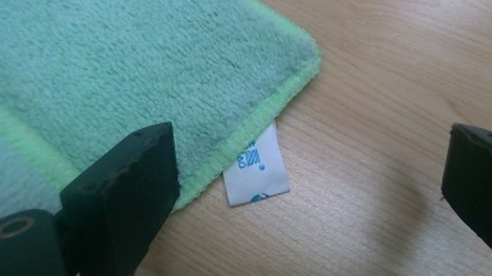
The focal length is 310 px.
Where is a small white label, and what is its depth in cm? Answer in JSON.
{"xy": [258, 174], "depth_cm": 10.3}
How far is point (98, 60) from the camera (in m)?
0.115
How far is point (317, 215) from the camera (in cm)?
10.0
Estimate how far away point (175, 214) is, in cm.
9.6
